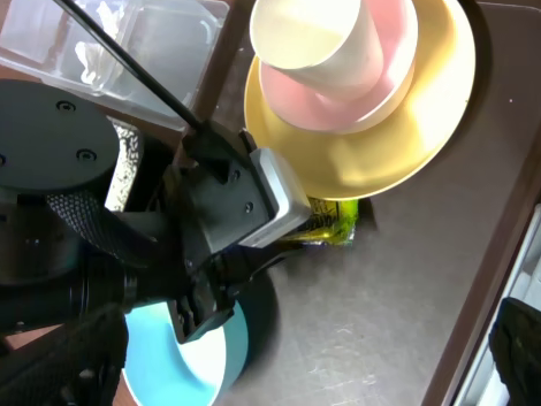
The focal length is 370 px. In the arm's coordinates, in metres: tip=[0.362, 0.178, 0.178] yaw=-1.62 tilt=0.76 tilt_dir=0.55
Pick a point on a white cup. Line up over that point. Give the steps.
White cup: at (312, 27)
Spot straight below the gripper: (431, 291)
Offset right in the picture ≈ -0.047 m
Offset up in the picture ≈ 0.161 m
Picture right, in the arm's axes = (cos(yaw), sin(yaw)) = (cos(-1.62), sin(-1.62)) = (-0.049, -0.999)
Picture up, in the arm's axes = (-sin(yaw), cos(yaw)) = (0.999, -0.049)
Move = offset right × picture right + offset up × picture up = -0.047 × (-0.049, -0.999) + 0.161 × (0.999, -0.049) = (0.163, 0.039) m
Goal = tip + move = (0.362, 0.178) + (0.163, 0.039) = (0.525, 0.217) m
Length of the move = √(0.163² + 0.039²) = 0.168 m
Lined up to begin with (within 0.02 m)? 0.168 ≥ 0.02, so no
